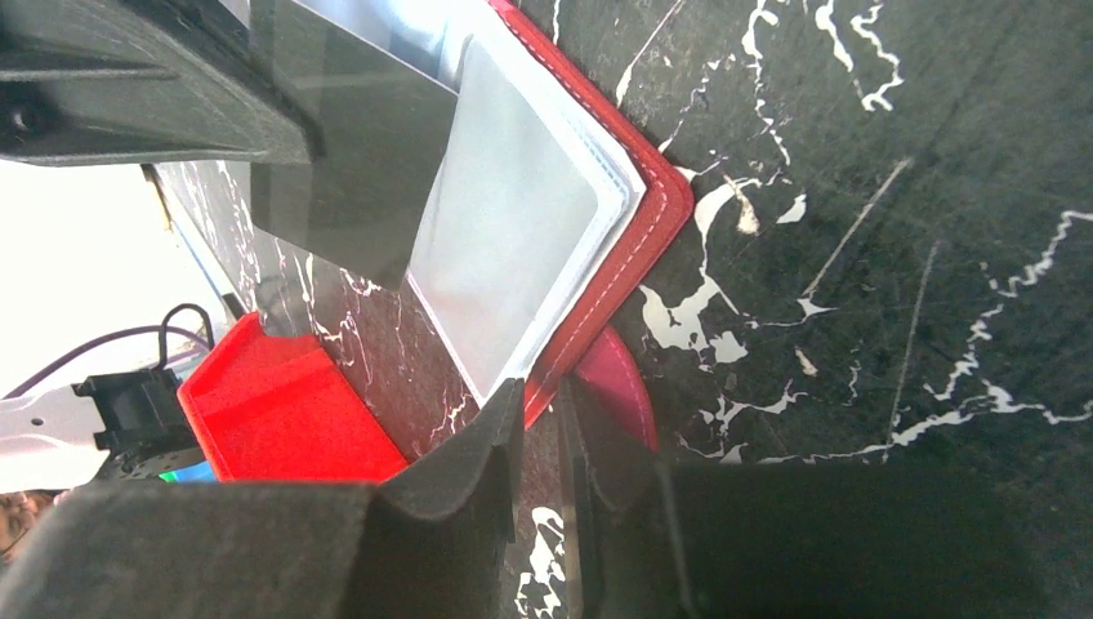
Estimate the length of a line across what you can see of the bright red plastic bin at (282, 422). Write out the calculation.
Physical span ~ 7.9 cm
Edge pixels: (215, 473), (344, 378)
Span in pixels = sqrt((344 - 215)**2 + (473 - 378)**2) = 160 px
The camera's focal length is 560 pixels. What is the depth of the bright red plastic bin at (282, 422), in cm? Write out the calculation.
Depth = focal length * physical span / span in pixels = 560 * 7.9 / 160 = 27.6 cm
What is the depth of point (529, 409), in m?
0.163
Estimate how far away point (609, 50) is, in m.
0.103
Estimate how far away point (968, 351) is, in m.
0.077
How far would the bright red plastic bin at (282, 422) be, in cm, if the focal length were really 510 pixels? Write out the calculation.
Depth = focal length * physical span / span in pixels = 510 * 7.9 / 160 = 25.2 cm
